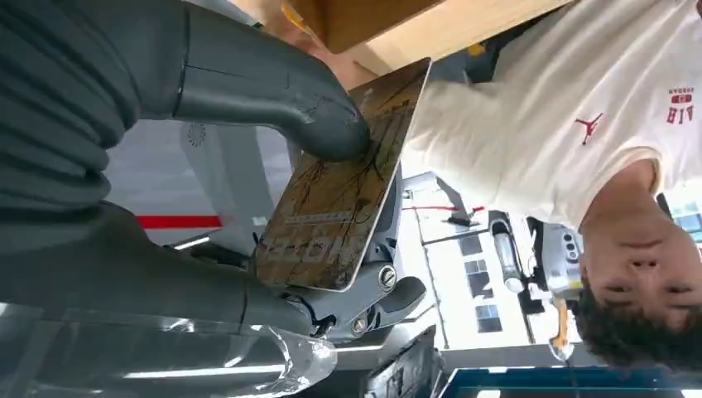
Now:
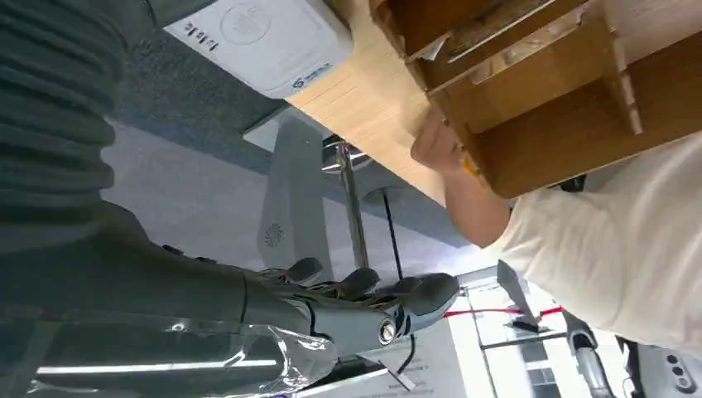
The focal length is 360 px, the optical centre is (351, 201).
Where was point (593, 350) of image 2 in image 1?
[508, 235]
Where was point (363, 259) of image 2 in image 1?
[298, 161]
